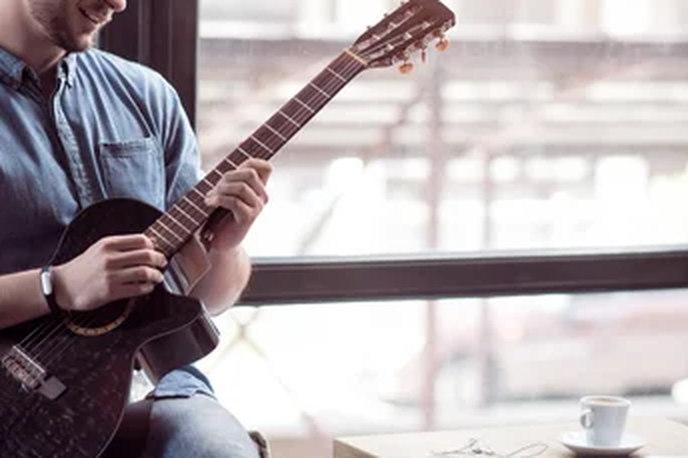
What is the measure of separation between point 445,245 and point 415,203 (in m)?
0.10

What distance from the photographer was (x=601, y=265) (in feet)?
11.0

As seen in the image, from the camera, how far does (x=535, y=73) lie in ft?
10.8

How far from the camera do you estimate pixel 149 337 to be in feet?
7.86

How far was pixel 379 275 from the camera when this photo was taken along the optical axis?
10.5 ft

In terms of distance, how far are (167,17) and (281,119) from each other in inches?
23.8

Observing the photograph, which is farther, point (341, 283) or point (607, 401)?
point (341, 283)

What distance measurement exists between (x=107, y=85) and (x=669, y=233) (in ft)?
4.25

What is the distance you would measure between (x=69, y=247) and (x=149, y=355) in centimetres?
20

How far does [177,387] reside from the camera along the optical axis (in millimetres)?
2567

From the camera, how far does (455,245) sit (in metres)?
3.29

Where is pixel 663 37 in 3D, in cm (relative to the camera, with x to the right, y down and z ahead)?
(63, -38, 338)

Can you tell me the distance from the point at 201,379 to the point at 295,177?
2.17 ft

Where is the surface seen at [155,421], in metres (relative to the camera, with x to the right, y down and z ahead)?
(-0.27, 0.27, 2.45)

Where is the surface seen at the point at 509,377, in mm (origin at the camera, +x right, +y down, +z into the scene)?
(320, 287, 3354)

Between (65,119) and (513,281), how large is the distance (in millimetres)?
1069

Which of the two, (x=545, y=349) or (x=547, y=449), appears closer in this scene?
(x=547, y=449)

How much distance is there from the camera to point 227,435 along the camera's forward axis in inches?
95.0

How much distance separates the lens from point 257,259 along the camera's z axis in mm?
3128

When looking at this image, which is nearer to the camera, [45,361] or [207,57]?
[45,361]

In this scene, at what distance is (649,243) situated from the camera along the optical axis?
11.2 feet
